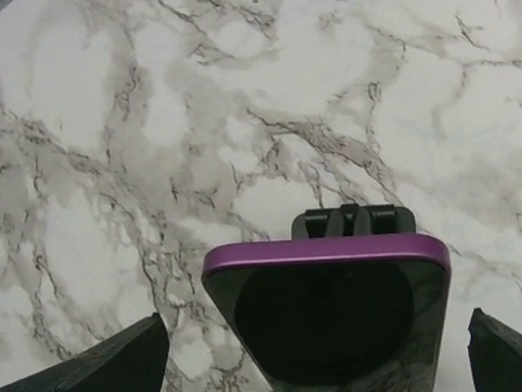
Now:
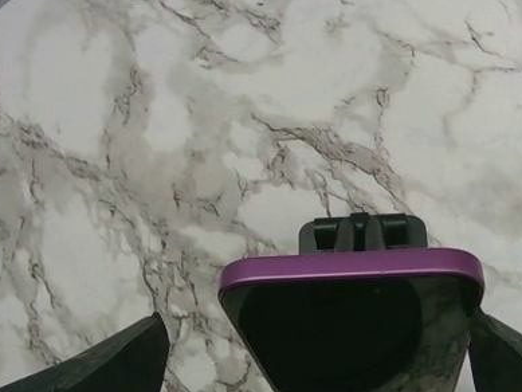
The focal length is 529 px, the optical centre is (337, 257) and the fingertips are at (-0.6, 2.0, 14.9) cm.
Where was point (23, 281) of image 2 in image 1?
[28, 272]
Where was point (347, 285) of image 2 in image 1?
[331, 272]
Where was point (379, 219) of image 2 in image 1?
[368, 210]
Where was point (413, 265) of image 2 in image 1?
[387, 249]
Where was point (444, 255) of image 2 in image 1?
[412, 240]
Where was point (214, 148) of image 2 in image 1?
[210, 142]
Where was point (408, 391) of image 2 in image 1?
[398, 377]
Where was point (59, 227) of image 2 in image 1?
[62, 220]
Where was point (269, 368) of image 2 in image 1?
[259, 355]
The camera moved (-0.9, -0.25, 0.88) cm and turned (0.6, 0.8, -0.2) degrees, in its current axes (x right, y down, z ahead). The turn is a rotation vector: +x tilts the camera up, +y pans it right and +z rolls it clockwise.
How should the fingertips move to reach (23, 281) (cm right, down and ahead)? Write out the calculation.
Same point in image 1: (28, 272)
Lens distortion: small
Corrected for the turn = (28, 272) rotated by (-0.6, -0.8, 0.2) degrees = (18, 277)
Parallax in x = 18 - 23 = -5 px, too small to triangulate
Depth by eye ≈ 31.1 cm
Right of the camera ≈ -18.7 cm
Down from the camera ≈ 1.4 cm
Offset = (right, down, depth) - fingertips = (-18.7, 1.4, 31.1) - (-0.6, 2.0, 14.9) = (-18.1, -0.6, 16.2) cm
Would the fingertips close on that exact spot? no
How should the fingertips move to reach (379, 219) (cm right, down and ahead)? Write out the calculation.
Same point in image 1: (368, 210)
Lens distortion: small
Corrected for the turn = (368, 210) rotated by (-0.6, -0.8, 0.2) degrees = (361, 216)
Parallax in x = 361 - 379 = -18 px
Pixels from centre = 361 - 337 = 24 px
Depth = (focal length × move right - pixels from centre × move ahead) / parallax = (529 × (-0.9) - 24 × 0.88) / (-18) = (-476.1 - 21.12) / (-18) = -497.22 / (-18) = 27.6 cm
Right of the camera = (x - centre x) × depth / focal length = (379 - 337) × 27.6 / 529 = 2.2 cm
Down from the camera = (y - centre y) × depth / focal length = (219 - 257) × 27.6 / 529 = -2.0 cm
Offset = (right, down, depth) - fingertips = (2.2, -2.0, 27.6) - (-0.6, 2.0, 14.9) = (2.8, -4.0, 12.7) cm
Would the fingertips close on that exact spot? no
